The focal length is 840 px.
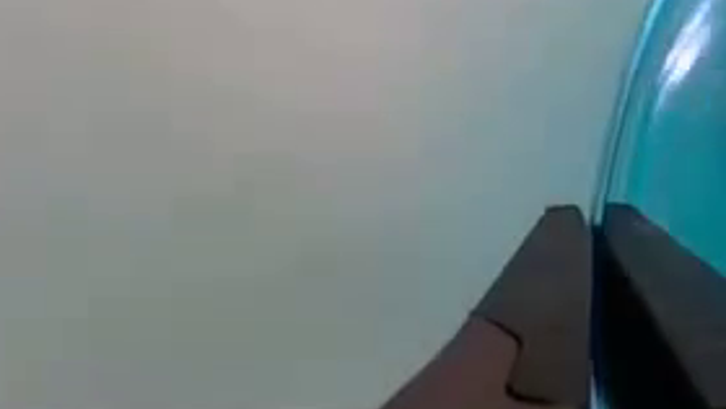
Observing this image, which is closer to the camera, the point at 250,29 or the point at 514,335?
the point at 514,335

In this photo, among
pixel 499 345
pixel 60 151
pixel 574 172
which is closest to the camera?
pixel 499 345

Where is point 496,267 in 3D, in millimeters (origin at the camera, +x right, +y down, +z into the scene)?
(22, 10, 138)

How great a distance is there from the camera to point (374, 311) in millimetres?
133

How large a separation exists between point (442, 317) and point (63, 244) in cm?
5.5

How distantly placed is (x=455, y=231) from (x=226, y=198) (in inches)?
1.40

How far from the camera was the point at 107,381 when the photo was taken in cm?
12.3

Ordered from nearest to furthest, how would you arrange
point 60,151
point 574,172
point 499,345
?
1. point 499,345
2. point 60,151
3. point 574,172

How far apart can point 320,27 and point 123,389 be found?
5.7cm

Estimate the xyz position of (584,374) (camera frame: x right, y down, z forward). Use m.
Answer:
(0.017, 0.013, 0.065)

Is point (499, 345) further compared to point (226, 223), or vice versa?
point (226, 223)

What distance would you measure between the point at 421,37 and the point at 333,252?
36 mm

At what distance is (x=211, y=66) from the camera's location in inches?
4.89

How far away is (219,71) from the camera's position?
125 millimetres

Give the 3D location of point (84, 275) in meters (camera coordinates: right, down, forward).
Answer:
(-0.036, 0.009, 0.121)

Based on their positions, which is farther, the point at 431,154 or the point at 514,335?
the point at 431,154

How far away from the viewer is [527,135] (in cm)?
13.8

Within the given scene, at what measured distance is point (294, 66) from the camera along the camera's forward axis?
0.418ft

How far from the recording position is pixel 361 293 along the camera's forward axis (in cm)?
13.2

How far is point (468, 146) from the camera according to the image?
136 millimetres

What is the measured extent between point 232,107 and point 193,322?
31mm

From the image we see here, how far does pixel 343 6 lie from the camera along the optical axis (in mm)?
129
